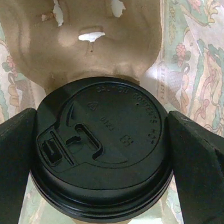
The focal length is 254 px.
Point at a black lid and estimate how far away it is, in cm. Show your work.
Position in the image: (96, 130)
Opposite edges: (101, 77), (101, 223)
Apparent span = 223 - 77 = 146 px
Actual span ≈ 8.5 cm
Depth = focal length × actual span / apparent span = 254 × 8.5 / 146 = 14.8 cm
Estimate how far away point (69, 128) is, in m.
0.14
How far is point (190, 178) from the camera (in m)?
0.10
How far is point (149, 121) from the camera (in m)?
0.14
